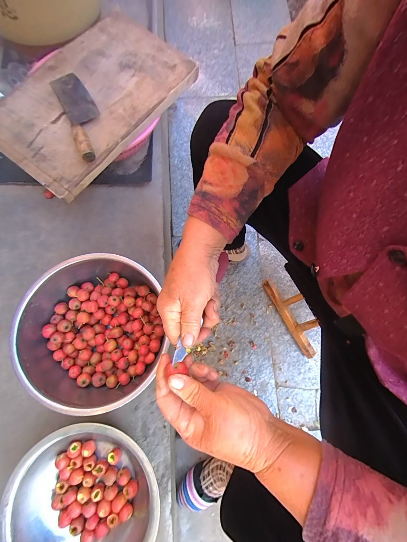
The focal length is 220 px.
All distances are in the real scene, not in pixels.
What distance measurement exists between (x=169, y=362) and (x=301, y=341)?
1.867 feet

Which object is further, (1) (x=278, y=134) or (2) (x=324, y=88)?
(1) (x=278, y=134)

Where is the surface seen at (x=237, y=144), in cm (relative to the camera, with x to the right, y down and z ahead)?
(3.9, -14.7, 25.9)

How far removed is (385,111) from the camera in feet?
0.574

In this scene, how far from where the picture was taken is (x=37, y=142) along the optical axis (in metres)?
0.469

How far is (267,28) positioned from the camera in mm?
1039

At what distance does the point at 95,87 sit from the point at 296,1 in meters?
1.317

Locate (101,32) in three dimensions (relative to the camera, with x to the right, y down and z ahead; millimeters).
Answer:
(-238, -556, 522)

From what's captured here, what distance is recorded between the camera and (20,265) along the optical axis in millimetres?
551

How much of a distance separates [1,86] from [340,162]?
0.807 meters

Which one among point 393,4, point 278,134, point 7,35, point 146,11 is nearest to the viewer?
point 393,4

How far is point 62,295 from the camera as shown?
1.657 feet

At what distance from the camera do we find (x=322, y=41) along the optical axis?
0.629ft

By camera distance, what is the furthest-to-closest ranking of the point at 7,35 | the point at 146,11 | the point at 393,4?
the point at 146,11
the point at 7,35
the point at 393,4

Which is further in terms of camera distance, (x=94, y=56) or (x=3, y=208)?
(x=3, y=208)

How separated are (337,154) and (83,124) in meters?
0.496

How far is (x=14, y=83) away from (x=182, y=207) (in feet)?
1.721

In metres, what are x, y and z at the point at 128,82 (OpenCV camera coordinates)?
(-0.172, -0.434, 0.515)

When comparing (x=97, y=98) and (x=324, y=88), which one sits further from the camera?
(x=97, y=98)

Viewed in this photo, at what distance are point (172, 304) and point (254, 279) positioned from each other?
21.78 inches

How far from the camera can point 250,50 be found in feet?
3.299

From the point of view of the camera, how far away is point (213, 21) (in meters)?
1.031

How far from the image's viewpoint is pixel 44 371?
485 millimetres
